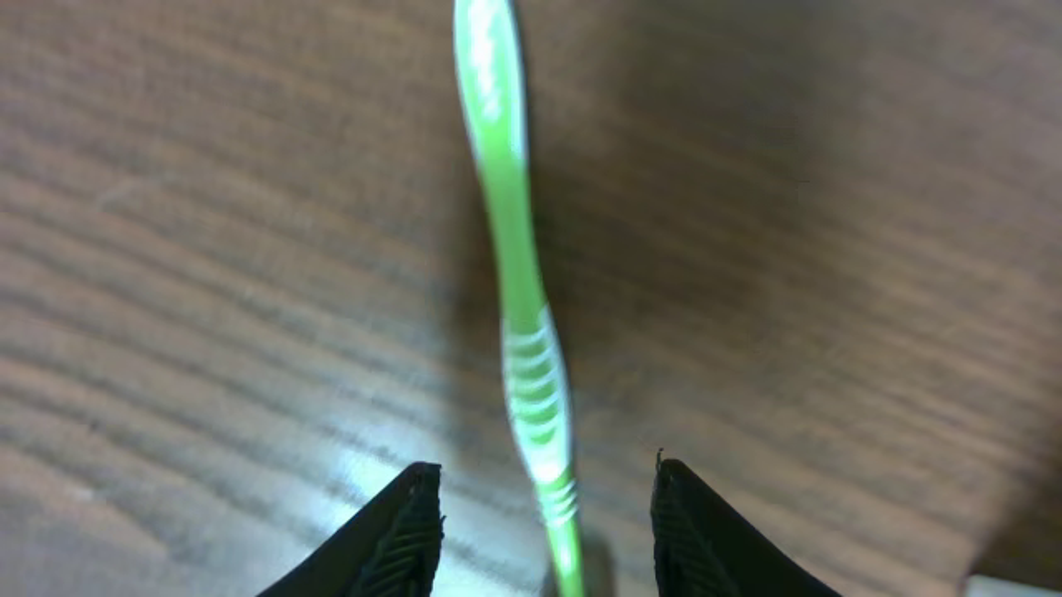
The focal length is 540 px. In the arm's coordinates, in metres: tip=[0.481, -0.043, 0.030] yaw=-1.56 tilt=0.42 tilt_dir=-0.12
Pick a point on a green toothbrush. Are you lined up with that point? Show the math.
Green toothbrush: pixel (518, 315)
Spot straight below the gripper: (523, 435)
Offset right in the image ≈ -0.001 m
Offset up in the image ≈ 0.029 m
Image right, in the arm's axes = (cos(yaw), sin(yaw)) = (cos(-1.56), sin(-1.56)) = (0.011, -1.000)
Image up, in the arm's axes = (-sin(yaw), cos(yaw)) = (1.000, 0.011)
Move = offset right × image right + offset up × image up = -0.001 × (0.011, -1.000) + 0.029 × (1.000, 0.011) = (0.029, 0.001) m
Goal = tip + move = (0.481, -0.043) + (0.029, 0.001) = (0.510, -0.042) m
Length of the move = √(0.029² + 0.001²) = 0.029 m
Lined up (within 0.02 m)? 0.029 ≥ 0.02, so no
